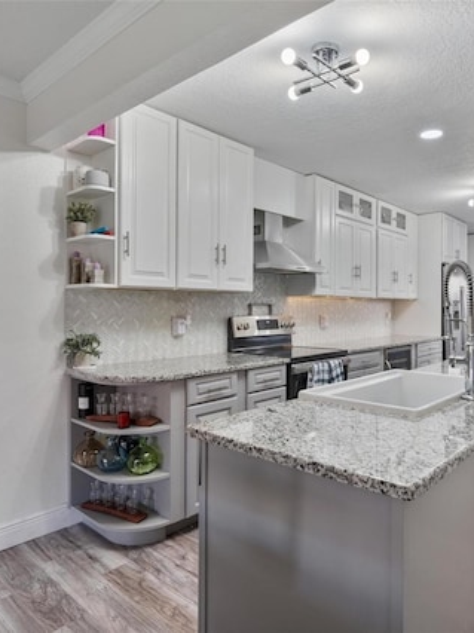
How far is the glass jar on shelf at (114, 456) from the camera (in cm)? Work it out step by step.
Endpoints: (112, 435), (112, 472)
Physical size ≈ 19.8 cm
Apparent size = 472 − 435 = 37 px
Focal length ≈ 460 px
Distance = focal length × physical size ÷ apparent size = 460 × 19.8 ÷ 37 = 246.2 cm
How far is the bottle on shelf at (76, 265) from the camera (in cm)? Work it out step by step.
Endpoints: (76, 251), (76, 284)
Physical size ≈ 18.4 cm
Apparent size = 284 − 251 = 33 px
Distance = focal length × physical size ÷ apparent size = 460 × 18.4 ÷ 33 = 256.5 cm
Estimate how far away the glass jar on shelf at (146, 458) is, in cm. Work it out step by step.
Endpoints: (143, 437), (143, 475)
Physical size ≈ 20.2 cm
Apparent size = 475 − 437 = 38 px
Distance = focal length × physical size ÷ apparent size = 460 × 20.2 ÷ 38 = 244.5 cm
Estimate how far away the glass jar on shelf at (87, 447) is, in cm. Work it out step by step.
Endpoints: (94, 431), (82, 466)
Physical size ≈ 21.0 cm
Apparent size = √((94 − 82)² + (466 − 431)²) = 37 px
Distance = focal length × physical size ÷ apparent size = 460 × 21.0 ÷ 37 = 261.1 cm
